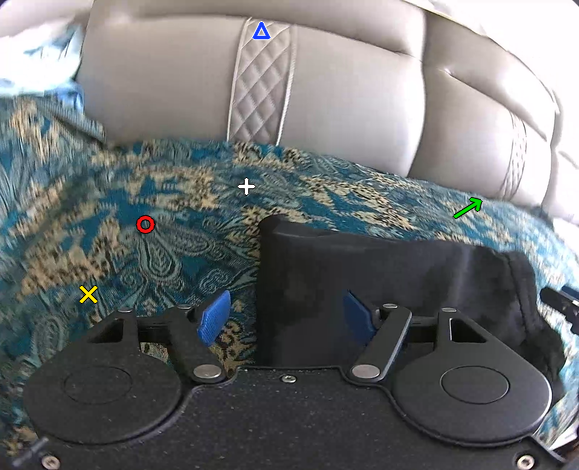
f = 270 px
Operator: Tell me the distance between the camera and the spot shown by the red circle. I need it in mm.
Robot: about 235 mm
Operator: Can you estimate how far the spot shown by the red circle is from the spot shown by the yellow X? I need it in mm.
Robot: about 91 mm
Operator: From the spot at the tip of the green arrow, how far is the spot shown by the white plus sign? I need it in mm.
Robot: about 477 mm
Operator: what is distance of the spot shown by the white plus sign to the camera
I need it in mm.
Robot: about 319 mm
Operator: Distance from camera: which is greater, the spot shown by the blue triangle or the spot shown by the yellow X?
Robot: the spot shown by the blue triangle
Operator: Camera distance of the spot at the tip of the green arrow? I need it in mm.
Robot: about 465 mm
